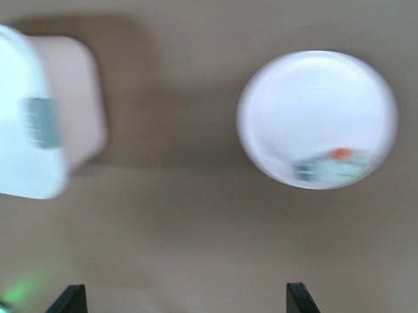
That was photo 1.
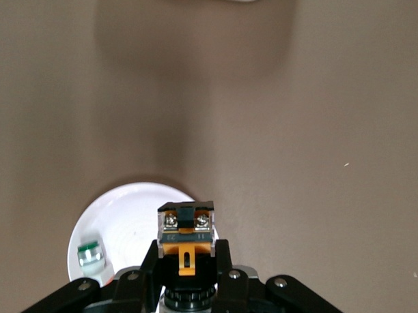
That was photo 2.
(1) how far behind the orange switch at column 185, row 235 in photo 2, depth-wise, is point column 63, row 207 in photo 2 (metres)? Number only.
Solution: 0.199
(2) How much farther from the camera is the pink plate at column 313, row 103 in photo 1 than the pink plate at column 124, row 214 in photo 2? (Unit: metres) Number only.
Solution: 0.115
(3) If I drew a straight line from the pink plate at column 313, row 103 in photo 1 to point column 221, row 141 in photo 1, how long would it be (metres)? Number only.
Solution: 0.146
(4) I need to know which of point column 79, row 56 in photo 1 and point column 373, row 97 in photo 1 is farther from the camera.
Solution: point column 79, row 56 in photo 1
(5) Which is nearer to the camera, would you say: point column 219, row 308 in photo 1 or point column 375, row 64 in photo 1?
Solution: point column 375, row 64 in photo 1
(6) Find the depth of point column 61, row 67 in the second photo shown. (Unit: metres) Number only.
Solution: 0.334
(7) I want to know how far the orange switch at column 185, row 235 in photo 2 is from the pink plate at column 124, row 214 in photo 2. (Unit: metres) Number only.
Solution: 0.216
